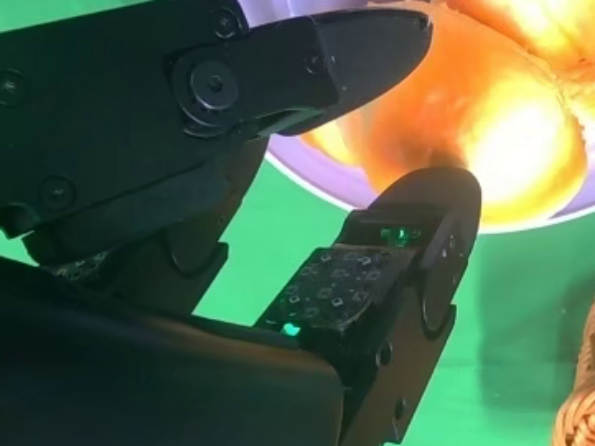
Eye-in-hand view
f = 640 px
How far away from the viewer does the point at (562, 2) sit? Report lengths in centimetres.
approx. 18.3 centimeters
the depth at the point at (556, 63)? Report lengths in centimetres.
approx. 19.2 centimeters
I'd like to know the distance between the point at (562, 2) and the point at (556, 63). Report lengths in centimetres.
approx. 1.8 centimeters
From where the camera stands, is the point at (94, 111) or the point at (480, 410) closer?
the point at (94, 111)
